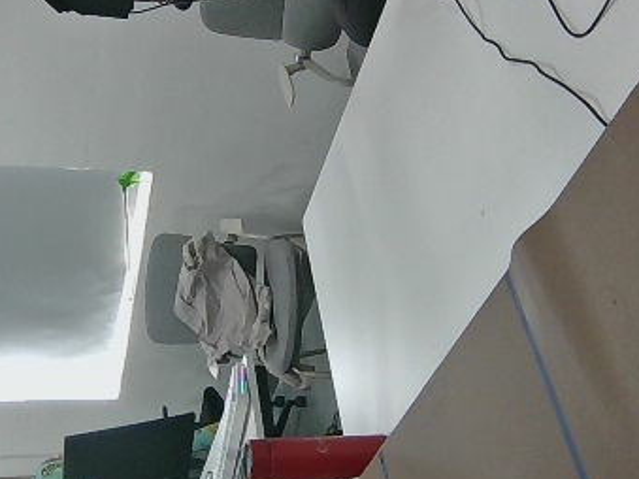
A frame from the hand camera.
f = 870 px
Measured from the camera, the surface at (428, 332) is 126.6 centimeters away.
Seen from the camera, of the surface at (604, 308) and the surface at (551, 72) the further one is the surface at (551, 72).
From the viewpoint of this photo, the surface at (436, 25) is 126.0 centimeters away.
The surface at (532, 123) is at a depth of 100.9 centimeters.
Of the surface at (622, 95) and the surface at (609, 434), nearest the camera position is the surface at (609, 434).
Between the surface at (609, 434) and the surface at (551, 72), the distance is 43.4 centimeters.
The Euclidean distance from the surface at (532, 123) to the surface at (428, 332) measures 38.2 centimeters.
